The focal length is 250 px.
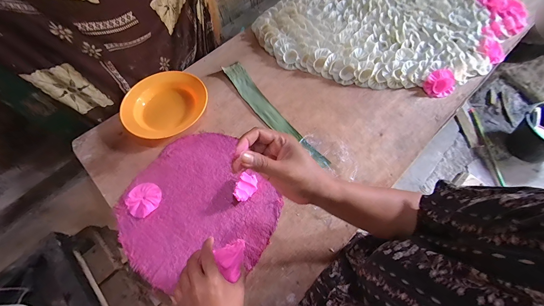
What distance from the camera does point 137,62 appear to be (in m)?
0.651

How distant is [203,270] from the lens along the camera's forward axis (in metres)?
0.372

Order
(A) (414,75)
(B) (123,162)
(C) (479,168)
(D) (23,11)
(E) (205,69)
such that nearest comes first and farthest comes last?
(D) (23,11) → (B) (123,162) → (A) (414,75) → (E) (205,69) → (C) (479,168)

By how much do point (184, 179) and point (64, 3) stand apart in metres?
0.411

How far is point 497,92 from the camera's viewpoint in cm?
165.8

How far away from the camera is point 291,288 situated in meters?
0.469

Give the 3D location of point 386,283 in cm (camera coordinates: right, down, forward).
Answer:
(13.1, 14.9, 28.3)

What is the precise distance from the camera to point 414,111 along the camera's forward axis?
0.641 metres

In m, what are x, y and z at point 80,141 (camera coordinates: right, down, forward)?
(-0.502, -0.029, 0.647)

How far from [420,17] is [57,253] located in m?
1.165

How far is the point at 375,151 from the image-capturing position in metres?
0.597

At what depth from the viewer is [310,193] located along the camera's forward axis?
299 millimetres

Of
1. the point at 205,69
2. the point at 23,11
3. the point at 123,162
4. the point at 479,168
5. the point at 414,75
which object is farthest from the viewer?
the point at 479,168

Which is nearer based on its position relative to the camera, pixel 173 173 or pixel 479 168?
pixel 173 173

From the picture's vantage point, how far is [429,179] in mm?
1527

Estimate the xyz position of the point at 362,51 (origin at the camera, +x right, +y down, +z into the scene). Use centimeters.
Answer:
(25.7, -28.7, 69.9)

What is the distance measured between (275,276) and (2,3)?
0.672 m

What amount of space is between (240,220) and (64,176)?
1.983ft

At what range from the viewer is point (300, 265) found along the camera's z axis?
48.9 centimetres

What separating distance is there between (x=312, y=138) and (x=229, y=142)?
8.18 inches

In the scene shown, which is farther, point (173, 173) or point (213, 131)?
point (213, 131)

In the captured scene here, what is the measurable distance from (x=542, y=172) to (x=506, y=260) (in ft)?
6.314

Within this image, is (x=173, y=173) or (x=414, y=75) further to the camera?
(x=414, y=75)
